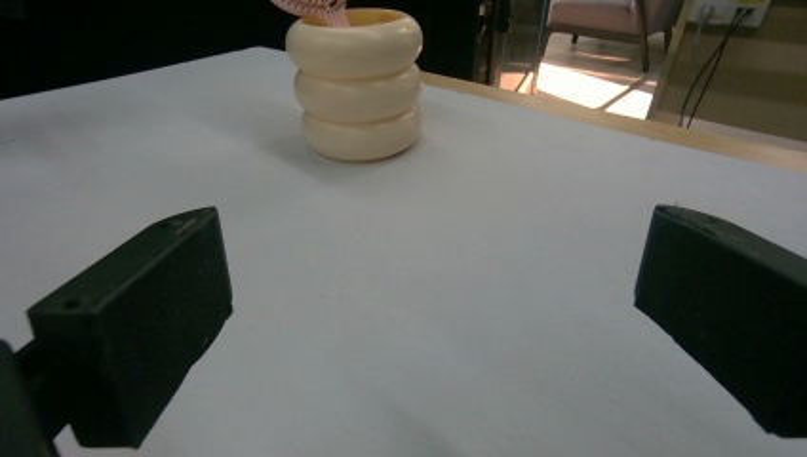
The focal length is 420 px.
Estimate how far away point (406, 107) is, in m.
0.317
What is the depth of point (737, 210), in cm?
26.3
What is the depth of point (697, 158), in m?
0.324
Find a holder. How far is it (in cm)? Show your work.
Location: (356, 86)
Edge pixels: (294, 84), (419, 84)
Size in the image = 419 − 294 = 125 px
Actual size ≈ 9.6 cm
Distance from the camera = focal length × actual size / size in the image = 420 × 9.6 / 125 = 32.3 cm
